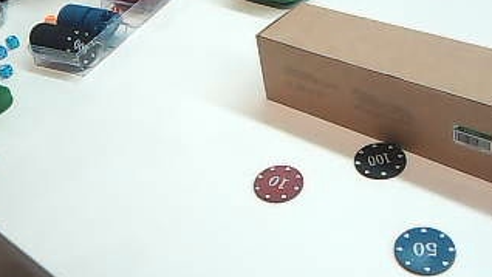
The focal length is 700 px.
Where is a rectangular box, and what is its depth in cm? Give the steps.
Location: (454, 92)
Opposite edges: (440, 163), (470, 44)
Span in the image = sqrt((470 - 440)**2 + (163 - 44)**2) = 123 px
Actual span ~ 9.0 cm
Depth = focal length * actual span / span in the image = 700 * 9.0 / 123 = 51.2 cm
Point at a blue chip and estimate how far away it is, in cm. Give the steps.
Location: (423, 251)
Opposite edges: (393, 251), (455, 251)
Span in the image = 455 - 393 = 62 px
Actual span ~ 3.9 cm
Depth = focal length * actual span / span in the image = 700 * 3.9 / 62 = 44.0 cm
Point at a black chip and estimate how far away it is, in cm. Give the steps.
Location: (379, 161)
Opposite edges: (355, 160), (406, 160)
Span in the image = 406 - 355 = 51 px
Actual span ~ 3.8 cm
Depth = focal length * actual span / span in the image = 700 * 3.8 / 51 = 52.2 cm
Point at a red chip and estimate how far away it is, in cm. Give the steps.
Location: (279, 181)
Opposite edges: (254, 184), (304, 184)
Span in the image = 304 - 254 = 50 px
Actual span ~ 3.8 cm
Depth = focal length * actual span / span in the image = 700 * 3.8 / 50 = 53.2 cm
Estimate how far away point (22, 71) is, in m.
0.76
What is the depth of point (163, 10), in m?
0.81
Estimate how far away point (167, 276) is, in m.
0.49
